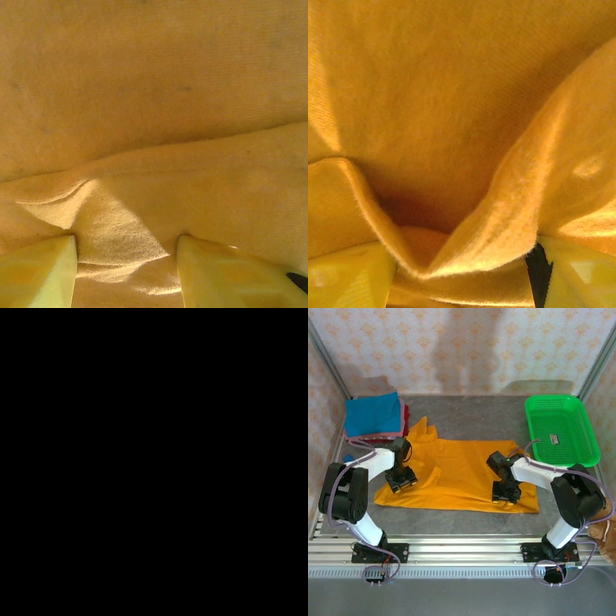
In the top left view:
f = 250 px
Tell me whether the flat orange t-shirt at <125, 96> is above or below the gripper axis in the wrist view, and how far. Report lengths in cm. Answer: It's 6 cm up.
